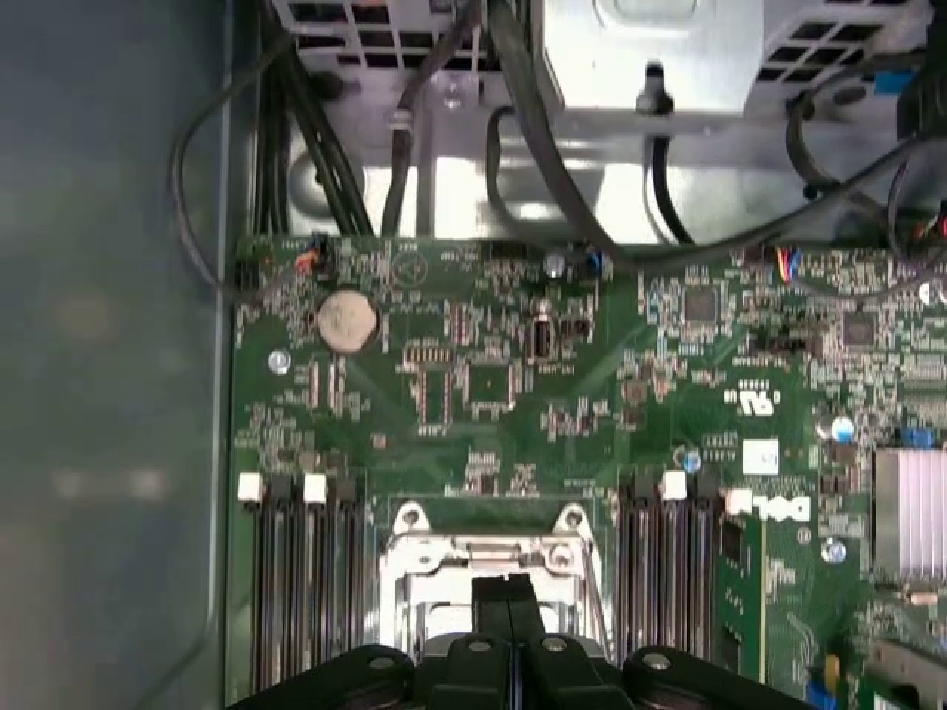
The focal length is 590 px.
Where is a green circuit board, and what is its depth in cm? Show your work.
Position in the image: (481, 380)
Endpoints: (233, 389), (872, 491)
Span in the image = √((872 - 233)² + (491 - 389)²) = 647 px
Actual span ≈ 22.7 cm
Distance = focal length × actual span / span in the image = 590 × 22.7 / 647 = 20.7 cm
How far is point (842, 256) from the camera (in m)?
0.208
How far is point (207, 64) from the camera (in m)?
0.182
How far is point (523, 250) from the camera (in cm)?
20.4
